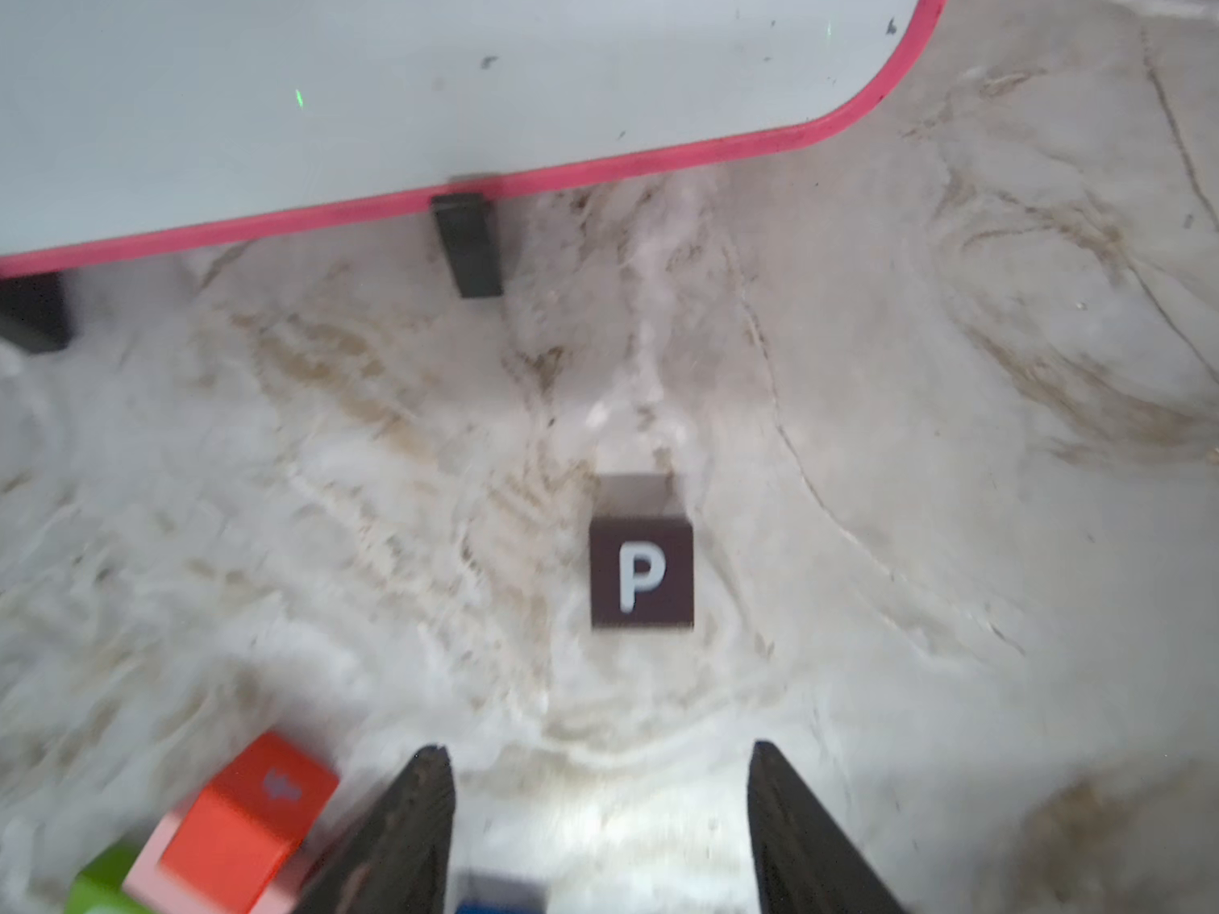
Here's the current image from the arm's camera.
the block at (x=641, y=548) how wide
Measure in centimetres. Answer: 2.9 cm
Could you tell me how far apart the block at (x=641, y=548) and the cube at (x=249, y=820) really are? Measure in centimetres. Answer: 13.0 cm
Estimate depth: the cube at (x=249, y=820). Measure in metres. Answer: 0.151 m
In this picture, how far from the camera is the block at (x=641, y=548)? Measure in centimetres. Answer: 15.3 cm
